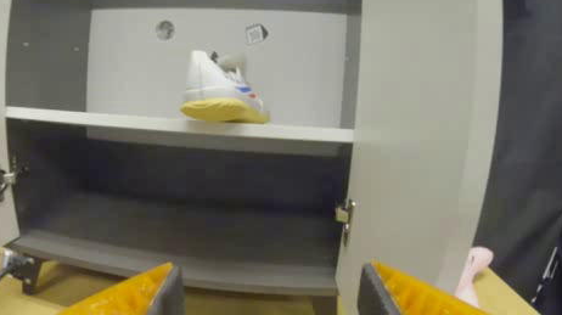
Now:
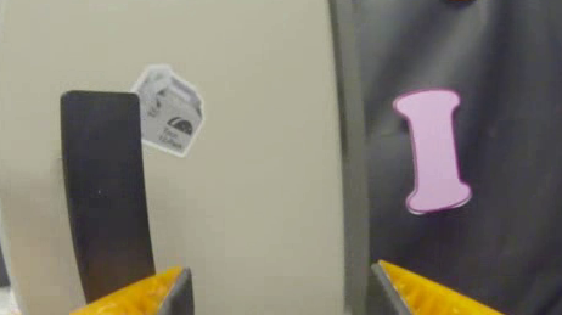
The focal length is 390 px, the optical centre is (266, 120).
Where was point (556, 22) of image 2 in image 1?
out of view
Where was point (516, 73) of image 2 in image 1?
[529, 0]
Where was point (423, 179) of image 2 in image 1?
hidden
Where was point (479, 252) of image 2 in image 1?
hidden
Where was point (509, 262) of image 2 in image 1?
[509, 171]
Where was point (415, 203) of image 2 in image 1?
hidden
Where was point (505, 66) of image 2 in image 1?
out of view
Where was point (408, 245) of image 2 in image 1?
hidden
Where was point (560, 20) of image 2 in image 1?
out of view
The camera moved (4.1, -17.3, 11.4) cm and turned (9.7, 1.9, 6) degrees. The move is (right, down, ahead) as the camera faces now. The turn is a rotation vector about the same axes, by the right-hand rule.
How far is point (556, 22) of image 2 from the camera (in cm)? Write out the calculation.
In image 1: out of view, so can't triangulate
Estimated depth ~ 83.9 cm
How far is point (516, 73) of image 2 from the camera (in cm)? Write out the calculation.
In image 1: (529, 0)
Lens distortion: too large to triangulate
Estimated depth ~ 85.8 cm
